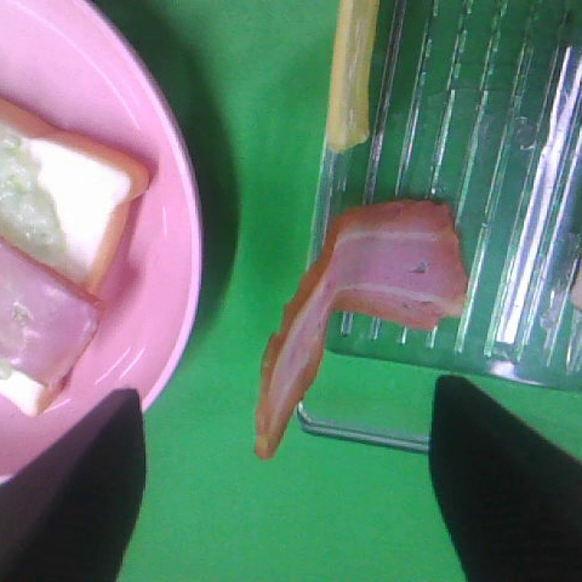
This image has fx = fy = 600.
1. Do the fingers need to come up or go down in the wrist cam's view to aim at the plate at (x=52, y=57)?
Nudge it up.
2. How far to the side of the end effector does the plate at (x=52, y=57) lie?
3.1 in to the left, roughly.
3. how far away is the plate at (x=52, y=57) from the camera in this shot
8.7 in.
